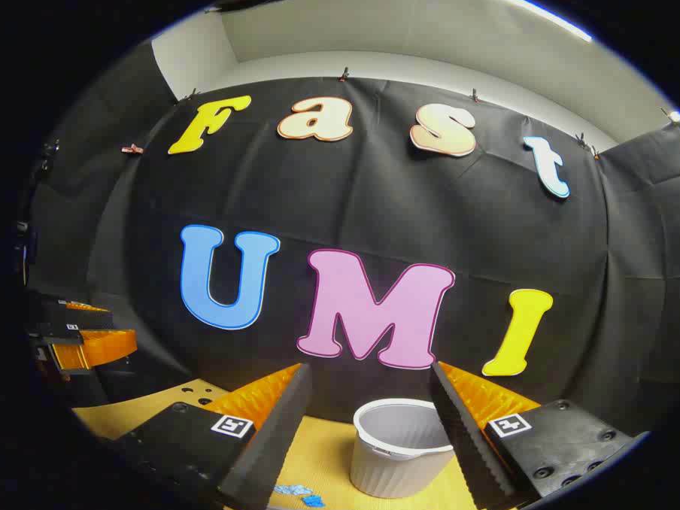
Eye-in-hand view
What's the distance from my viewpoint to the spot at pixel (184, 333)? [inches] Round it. 20 inches
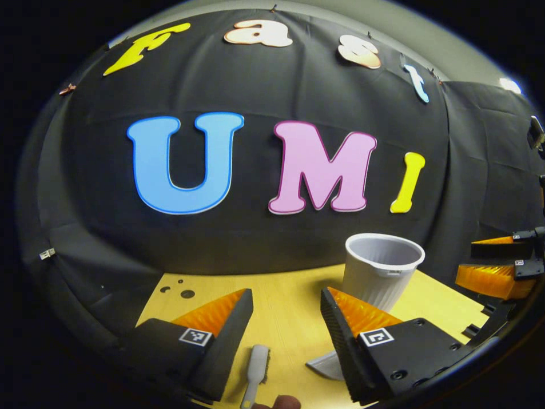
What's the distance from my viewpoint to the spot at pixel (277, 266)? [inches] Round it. 24 inches
